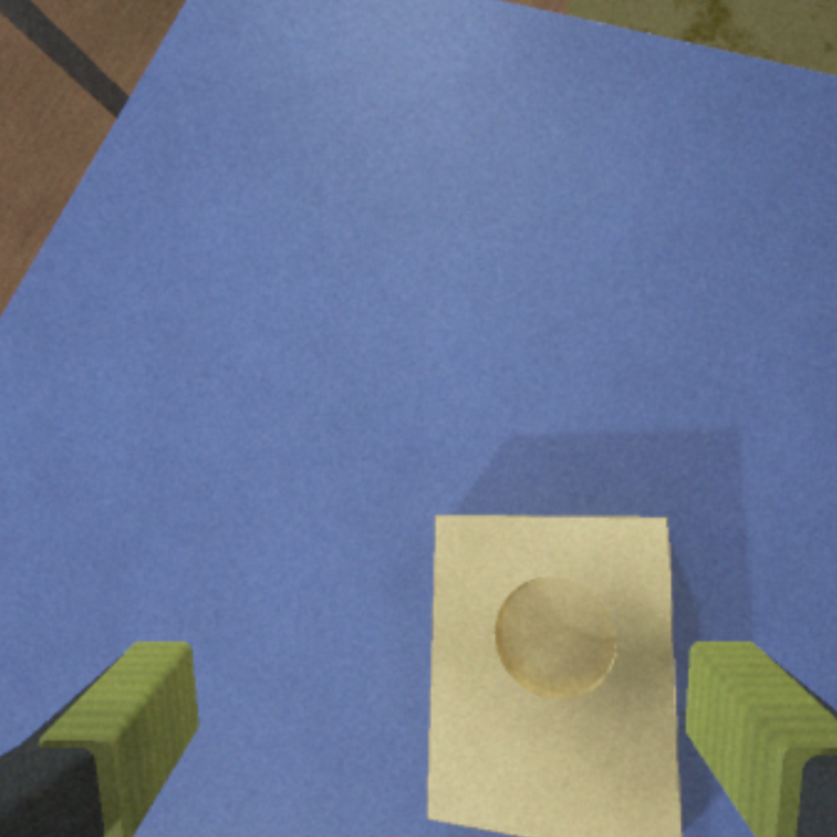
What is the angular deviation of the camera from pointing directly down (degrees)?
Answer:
23
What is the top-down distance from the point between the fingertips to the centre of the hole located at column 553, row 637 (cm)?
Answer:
1.1
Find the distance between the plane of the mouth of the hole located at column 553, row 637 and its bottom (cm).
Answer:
1.1
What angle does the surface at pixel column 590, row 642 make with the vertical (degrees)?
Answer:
90
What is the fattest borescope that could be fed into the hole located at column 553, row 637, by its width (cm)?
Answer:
3.4
